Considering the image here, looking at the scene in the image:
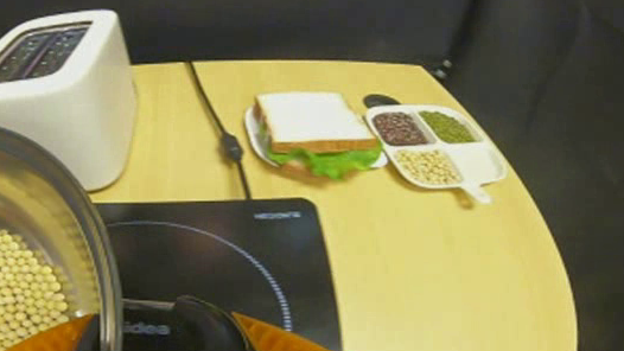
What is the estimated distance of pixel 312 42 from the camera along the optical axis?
661mm

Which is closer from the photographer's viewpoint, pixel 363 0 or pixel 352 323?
pixel 352 323

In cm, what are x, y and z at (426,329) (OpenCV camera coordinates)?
(12.0, 14.3, 27.7)

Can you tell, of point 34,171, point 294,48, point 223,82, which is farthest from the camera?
point 294,48

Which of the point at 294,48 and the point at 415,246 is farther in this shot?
the point at 294,48

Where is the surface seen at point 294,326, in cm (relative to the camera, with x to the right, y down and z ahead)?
(-0.4, 11.1, 22.0)

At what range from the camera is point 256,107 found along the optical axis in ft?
1.333

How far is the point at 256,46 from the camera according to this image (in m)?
0.632

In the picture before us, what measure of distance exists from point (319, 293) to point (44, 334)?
0.619 feet

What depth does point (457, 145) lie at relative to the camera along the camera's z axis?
470 mm

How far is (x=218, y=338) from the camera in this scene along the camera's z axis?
0.107 meters

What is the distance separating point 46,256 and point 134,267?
0.077m

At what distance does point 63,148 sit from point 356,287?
27.8 cm

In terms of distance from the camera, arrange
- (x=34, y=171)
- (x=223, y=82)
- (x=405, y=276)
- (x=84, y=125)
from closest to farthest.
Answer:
(x=34, y=171)
(x=84, y=125)
(x=405, y=276)
(x=223, y=82)

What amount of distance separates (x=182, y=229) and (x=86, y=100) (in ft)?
0.440

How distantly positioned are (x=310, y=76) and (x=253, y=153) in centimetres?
22.5

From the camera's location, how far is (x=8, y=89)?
0.174m

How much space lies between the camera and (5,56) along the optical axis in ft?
0.672

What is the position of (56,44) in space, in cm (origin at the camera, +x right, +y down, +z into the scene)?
(-21.2, -14.4, 24.1)

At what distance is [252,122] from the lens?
0.406 meters

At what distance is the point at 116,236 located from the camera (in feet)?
0.772

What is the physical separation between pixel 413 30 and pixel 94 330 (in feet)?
2.671

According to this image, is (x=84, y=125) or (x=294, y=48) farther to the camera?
(x=294, y=48)
